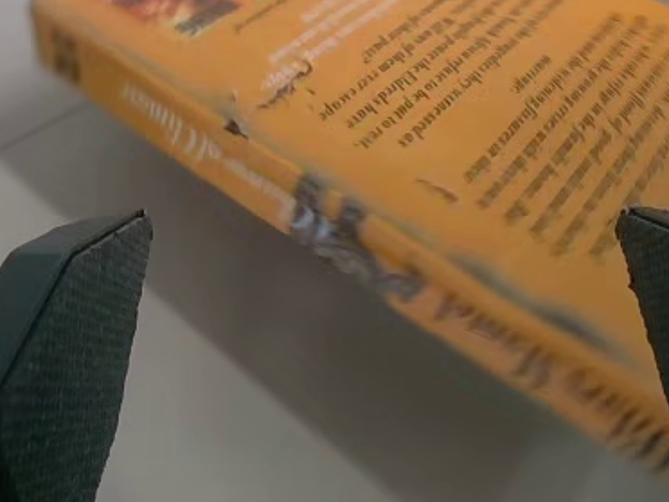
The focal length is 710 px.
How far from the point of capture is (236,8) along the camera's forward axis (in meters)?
0.233

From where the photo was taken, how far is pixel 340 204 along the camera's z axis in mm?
185

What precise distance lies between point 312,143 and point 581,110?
0.282 ft

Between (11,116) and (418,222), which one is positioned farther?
(11,116)

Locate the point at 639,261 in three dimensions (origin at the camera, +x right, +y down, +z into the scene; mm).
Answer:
(43, 1, 100)

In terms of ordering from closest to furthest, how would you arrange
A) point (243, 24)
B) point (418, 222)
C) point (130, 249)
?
point (130, 249)
point (418, 222)
point (243, 24)

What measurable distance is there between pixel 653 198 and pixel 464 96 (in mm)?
63

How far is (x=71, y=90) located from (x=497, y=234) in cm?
17.9

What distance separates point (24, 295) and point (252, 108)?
0.140m

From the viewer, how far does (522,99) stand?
0.218m

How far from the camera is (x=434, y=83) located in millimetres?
218

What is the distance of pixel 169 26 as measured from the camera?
0.224 metres

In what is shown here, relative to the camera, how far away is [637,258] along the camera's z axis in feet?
0.331

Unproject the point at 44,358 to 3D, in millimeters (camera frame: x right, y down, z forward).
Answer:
(-28, 10, 68)

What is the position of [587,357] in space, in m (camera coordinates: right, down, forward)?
(0.056, 0.023, 0.160)

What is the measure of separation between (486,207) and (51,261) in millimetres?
132

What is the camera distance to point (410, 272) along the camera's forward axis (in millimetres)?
179

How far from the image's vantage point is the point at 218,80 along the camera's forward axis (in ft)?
0.689

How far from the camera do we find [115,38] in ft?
0.715

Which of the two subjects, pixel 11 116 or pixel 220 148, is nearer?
pixel 220 148

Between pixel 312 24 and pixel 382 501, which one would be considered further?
pixel 312 24

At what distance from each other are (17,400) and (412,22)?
20.5cm

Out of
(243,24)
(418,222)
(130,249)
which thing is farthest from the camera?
(243,24)
